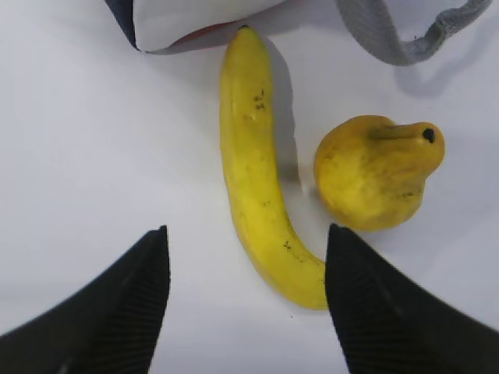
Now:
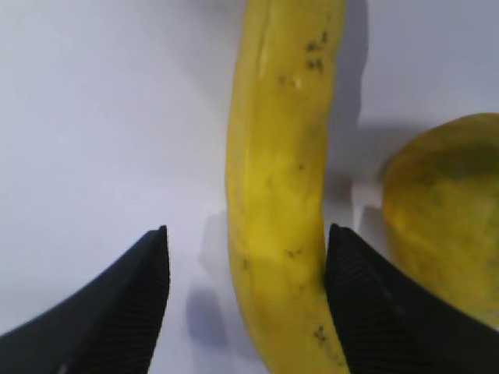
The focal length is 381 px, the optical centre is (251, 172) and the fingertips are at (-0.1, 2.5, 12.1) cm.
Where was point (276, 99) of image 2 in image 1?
[243, 127]
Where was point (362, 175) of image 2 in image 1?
[303, 165]
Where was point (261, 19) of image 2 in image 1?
[229, 89]
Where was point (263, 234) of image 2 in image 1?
[247, 193]
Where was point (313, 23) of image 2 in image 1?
[255, 87]
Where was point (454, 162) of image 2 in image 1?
[342, 144]
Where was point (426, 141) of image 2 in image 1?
[328, 136]
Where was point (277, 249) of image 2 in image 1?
[257, 203]
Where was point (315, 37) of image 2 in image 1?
[258, 93]
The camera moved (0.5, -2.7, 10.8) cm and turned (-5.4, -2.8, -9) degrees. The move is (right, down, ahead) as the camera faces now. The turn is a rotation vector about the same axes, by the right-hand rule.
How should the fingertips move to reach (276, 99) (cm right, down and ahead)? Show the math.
Match in image 1: (243, 127)
Lens distortion: small, but the shift is too small to rely on once the turn is undone
Estimated depth ≈ 12.2 cm
Right of the camera = (x - centre x) × depth / focal length = (276 - 251) × 12.2 / 381 = 0.8 cm
Down from the camera = (y - centre y) × depth / focal length = (99 - 172) × 12.2 / 381 = -2.3 cm
Offset = (right, down, depth) - fingertips = (0.8, -2.3, 12.2) - (-0.1, 2.5, 12.1) = (0.9, -4.8, 0.1) cm
Is that point where the fingertips would close? no
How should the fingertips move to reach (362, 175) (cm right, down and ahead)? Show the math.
Match in image 1: (303, 165)
Lens distortion: small
Corrected for the turn = (303, 165) rotated by (5.4, 2.8, 9) degrees = (326, 139)
Shift in x = 326 - 362 = -36 px
Pixels from centre = 326 - 251 = 75 px
Depth = (focal length × move right - pixels from centre × move ahead) / shift = (381 × 0.5 - 75 × 10.8) / (-36) = (190.5 - 810) / (-36) = -619.5 / (-36) = 17.2 cm
Right of the camera = (x - centre x) × depth / focal length = (362 - 251) × 17.2 / 381 = 5.0 cm
Down from the camera = (y - centre y) × depth / focal length = (175 - 172) × 17.2 / 381 = 0.1 cm
Offset = (right, down, depth) - fingertips = (5.0, 0.1, 17.2) - (-0.1, 2.5, 12.1) = (5.1, -2.4, 5.1) cm
Is that point where the fingertips would close? no
